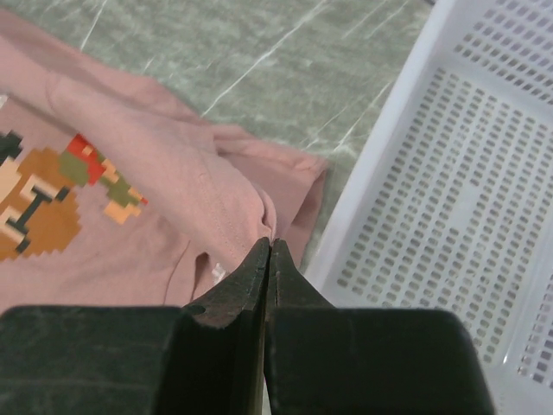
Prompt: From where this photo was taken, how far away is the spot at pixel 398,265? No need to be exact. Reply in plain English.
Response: From where the picture was taken, the spot at pixel 398,265 is about 32 centimetres away.

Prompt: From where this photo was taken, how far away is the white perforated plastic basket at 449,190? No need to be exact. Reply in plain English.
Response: From where the picture was taken, the white perforated plastic basket at 449,190 is about 34 centimetres away.

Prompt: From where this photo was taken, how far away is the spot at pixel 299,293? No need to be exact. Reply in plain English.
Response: From where the picture was taken, the spot at pixel 299,293 is about 9 centimetres away.

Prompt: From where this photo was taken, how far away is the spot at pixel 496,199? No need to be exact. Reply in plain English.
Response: From where the picture was taken, the spot at pixel 496,199 is about 34 centimetres away.

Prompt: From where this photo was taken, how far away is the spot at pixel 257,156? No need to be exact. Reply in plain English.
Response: From where the picture was taken, the spot at pixel 257,156 is about 33 centimetres away.

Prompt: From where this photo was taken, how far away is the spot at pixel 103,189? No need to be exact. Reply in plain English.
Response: From where the picture was taken, the spot at pixel 103,189 is about 31 centimetres away.

